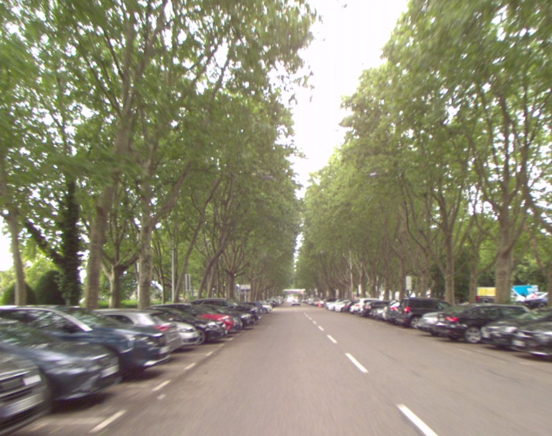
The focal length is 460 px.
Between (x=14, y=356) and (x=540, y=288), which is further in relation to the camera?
(x=540, y=288)

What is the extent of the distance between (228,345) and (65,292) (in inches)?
815

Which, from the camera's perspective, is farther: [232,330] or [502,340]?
[232,330]

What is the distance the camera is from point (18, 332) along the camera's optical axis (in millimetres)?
7782

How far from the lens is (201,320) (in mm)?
16546

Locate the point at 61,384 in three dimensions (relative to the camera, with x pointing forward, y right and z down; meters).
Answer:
(6.21, -3.01, 2.34)

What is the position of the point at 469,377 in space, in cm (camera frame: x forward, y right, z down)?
(898, 407, 333)

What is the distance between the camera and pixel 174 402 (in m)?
7.28

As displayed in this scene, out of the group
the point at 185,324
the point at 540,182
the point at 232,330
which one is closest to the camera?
the point at 185,324

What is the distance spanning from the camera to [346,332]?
21.2 meters

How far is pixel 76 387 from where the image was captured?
20.7 feet

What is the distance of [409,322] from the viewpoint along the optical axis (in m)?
22.9

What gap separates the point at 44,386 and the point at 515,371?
9475 mm

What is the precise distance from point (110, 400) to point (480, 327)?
12428mm

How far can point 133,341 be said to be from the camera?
8802mm

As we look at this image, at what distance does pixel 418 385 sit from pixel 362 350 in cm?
579

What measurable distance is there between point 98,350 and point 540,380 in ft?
29.1

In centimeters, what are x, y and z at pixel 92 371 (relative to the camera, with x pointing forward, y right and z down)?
(665, -275, 232)

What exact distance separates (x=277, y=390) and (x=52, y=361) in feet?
12.4

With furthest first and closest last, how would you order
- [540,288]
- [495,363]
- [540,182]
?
1. [540,288]
2. [540,182]
3. [495,363]

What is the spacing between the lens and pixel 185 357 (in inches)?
520

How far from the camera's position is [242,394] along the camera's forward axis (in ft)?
25.5
